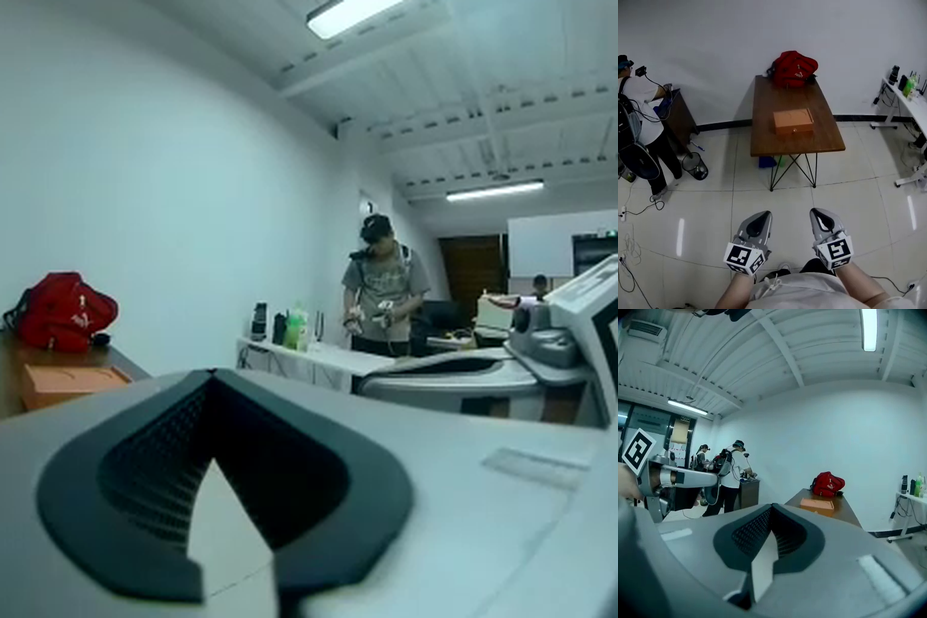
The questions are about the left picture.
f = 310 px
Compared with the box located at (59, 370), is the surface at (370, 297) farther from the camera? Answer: Yes
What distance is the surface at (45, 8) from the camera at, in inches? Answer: Maybe 25 in.
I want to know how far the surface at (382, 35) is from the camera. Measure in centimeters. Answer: It's roughly 162 cm from the lens.
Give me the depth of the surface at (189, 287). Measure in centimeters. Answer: Its depth is about 167 cm.
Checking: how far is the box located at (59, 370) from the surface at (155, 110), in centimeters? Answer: Straight line: 146 cm.
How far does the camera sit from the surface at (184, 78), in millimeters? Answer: Looks like 1392 mm.
